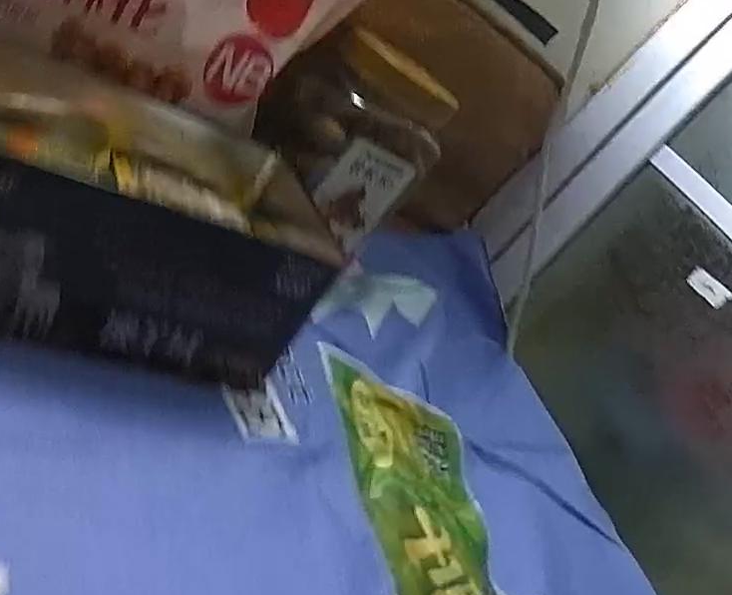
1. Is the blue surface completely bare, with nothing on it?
No, it isn't
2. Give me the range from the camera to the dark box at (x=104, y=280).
~0.300 m
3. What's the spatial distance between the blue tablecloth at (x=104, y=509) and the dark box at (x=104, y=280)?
~0.096 m
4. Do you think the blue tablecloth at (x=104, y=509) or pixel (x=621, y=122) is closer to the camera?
the blue tablecloth at (x=104, y=509)
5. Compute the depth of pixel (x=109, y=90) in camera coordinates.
~0.372 m
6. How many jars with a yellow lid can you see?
Just one
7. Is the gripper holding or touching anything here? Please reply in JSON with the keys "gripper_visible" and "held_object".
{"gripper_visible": false, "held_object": null}
